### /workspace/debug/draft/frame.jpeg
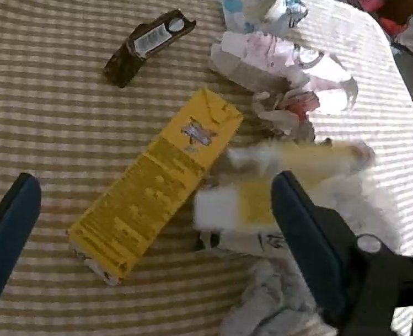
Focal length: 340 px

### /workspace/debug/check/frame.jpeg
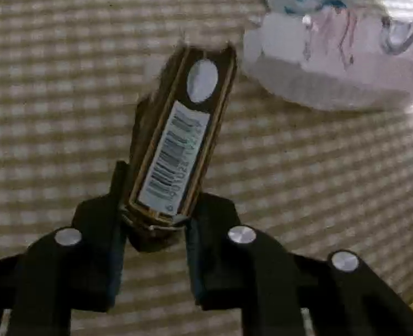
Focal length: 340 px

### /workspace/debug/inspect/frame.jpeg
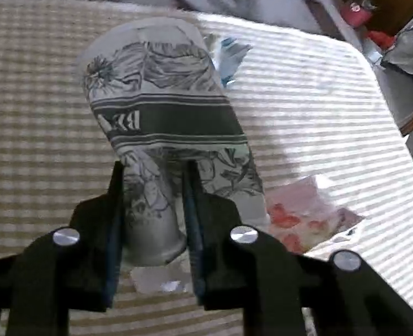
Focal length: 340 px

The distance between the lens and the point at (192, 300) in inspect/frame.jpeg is 22.9 centimeters.
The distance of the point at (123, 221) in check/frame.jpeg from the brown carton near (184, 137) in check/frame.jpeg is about 3.0 centimeters.
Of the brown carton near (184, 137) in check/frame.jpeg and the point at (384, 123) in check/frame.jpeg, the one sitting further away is the point at (384, 123) in check/frame.jpeg.
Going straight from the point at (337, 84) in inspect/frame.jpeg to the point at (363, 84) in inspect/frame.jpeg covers 6.2 centimeters.
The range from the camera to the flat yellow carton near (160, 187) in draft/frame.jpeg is 18.6 centimeters.
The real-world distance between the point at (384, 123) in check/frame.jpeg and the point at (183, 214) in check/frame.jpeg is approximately 17.0 centimeters.
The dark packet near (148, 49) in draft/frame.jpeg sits 22.3 centimeters from the camera.
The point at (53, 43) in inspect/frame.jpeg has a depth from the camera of 25.6 centimeters.
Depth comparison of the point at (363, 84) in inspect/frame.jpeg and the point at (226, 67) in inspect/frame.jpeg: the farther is the point at (363, 84) in inspect/frame.jpeg.
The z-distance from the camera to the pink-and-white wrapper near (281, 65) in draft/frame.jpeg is 28.8 centimeters.
